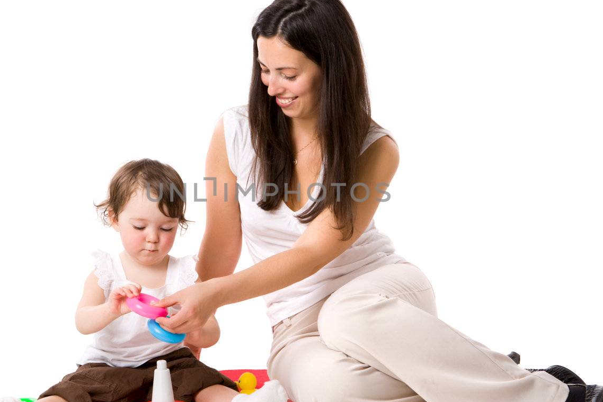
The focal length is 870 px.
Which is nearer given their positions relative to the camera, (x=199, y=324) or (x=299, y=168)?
(x=199, y=324)

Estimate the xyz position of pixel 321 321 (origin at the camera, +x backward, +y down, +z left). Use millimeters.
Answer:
(-2435, 335, -57)

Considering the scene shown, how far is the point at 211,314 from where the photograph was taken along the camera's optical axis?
2363mm

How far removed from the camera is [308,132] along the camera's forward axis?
8.87 feet

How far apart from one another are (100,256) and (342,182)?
75 centimetres

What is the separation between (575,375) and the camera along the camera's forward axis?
100 inches

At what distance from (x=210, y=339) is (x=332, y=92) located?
2.68ft

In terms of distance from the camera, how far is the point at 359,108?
8.43 feet

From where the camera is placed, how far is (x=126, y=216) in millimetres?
2560

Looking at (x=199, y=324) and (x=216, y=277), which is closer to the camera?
(x=199, y=324)

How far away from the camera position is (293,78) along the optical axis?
2483mm

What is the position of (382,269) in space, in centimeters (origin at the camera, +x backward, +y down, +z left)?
(-260, 20, -24)

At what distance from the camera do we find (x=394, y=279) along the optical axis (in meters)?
2.55

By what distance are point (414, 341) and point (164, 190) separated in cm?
85

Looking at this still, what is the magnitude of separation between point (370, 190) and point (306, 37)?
0.49 meters

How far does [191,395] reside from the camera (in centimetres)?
258

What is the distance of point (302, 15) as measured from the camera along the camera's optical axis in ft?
8.03

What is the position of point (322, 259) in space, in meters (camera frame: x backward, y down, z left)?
(-2.47, 0.17, -0.06)

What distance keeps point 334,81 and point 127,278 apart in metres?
0.85

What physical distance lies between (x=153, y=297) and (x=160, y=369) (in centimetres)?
21
